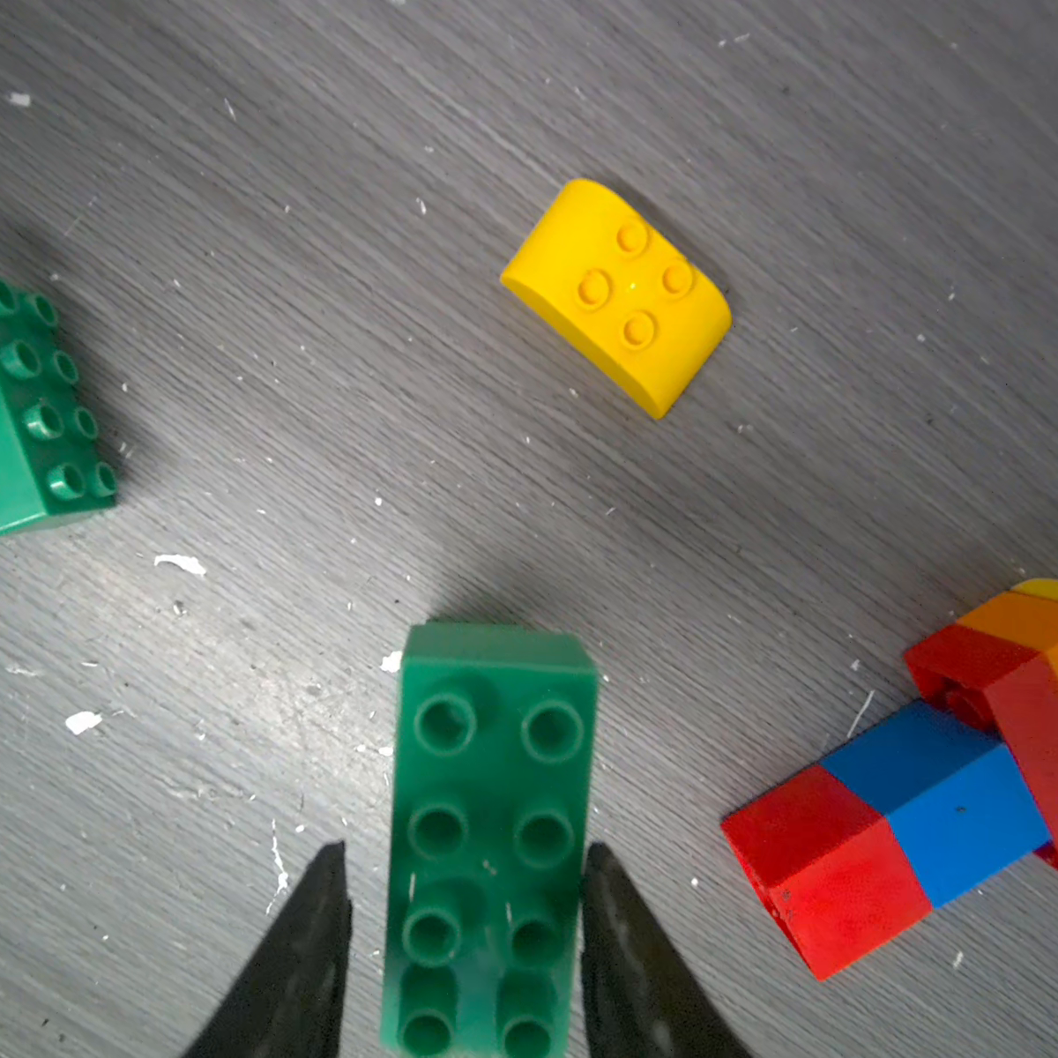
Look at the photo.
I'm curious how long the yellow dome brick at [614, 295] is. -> 2.3 inches.
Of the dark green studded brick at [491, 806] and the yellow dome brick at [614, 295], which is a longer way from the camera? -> The yellow dome brick.
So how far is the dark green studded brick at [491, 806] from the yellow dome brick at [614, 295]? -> 5.0 inches.
